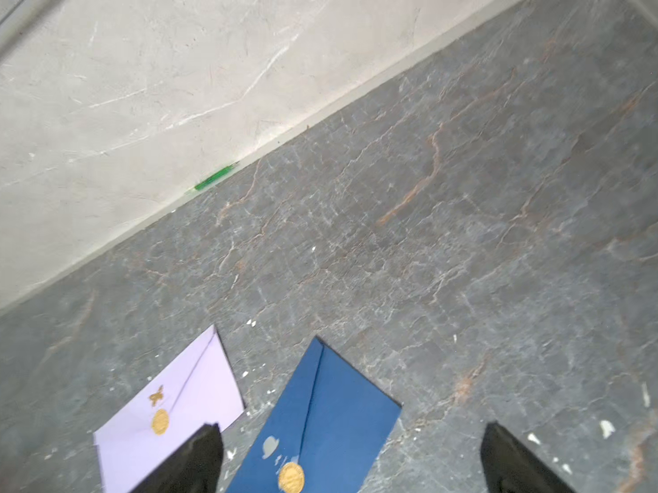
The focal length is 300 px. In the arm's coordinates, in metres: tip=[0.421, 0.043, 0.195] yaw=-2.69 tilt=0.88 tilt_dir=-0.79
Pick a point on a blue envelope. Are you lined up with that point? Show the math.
Blue envelope: pixel (328, 425)
Where the gripper would land if lowered vertically: (434, 405)
Offset right in the picture ≈ -0.098 m
Offset up in the picture ≈ -0.019 m
Picture right, in the arm's axes = (cos(yaw), sin(yaw)) = (cos(-2.69), sin(-2.69)) = (-0.900, -0.436)
Picture up, in the arm's axes = (-sin(yaw), cos(yaw)) = (0.436, -0.900)
Move = offset right * picture right + offset up * picture up = -0.098 * (-0.900, -0.436) + (-0.019) * (0.436, -0.900) = (0.080, 0.060) m
New position = tip + move = (0.421, 0.043) + (0.080, 0.060) = (0.501, 0.103) m
Length of the move = sqrt(0.080^2 + 0.060^2) = 0.100 m
Lined up (within 0.02 m)? 0.100 >= 0.02, so no
